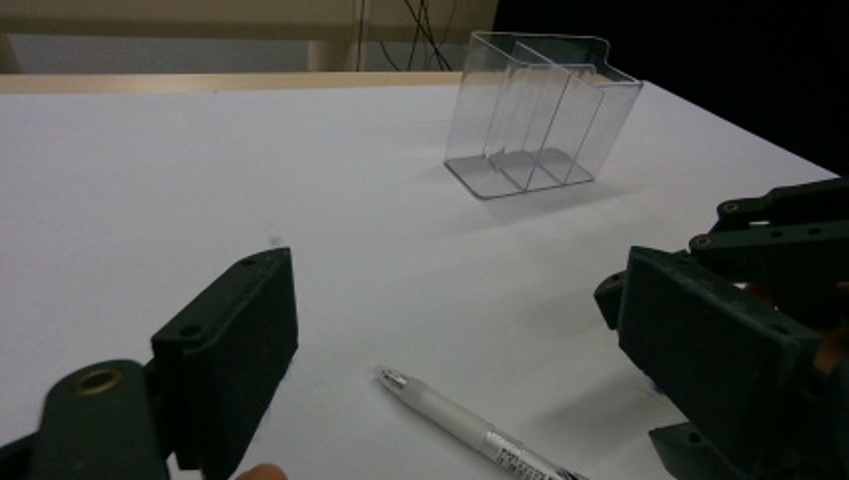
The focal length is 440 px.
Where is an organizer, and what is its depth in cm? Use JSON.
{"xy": [543, 105], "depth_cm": 28.4}
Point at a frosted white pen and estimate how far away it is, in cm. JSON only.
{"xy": [503, 449], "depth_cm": 17.3}
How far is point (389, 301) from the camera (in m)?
0.231
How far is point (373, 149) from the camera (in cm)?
35.5
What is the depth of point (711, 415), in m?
0.074
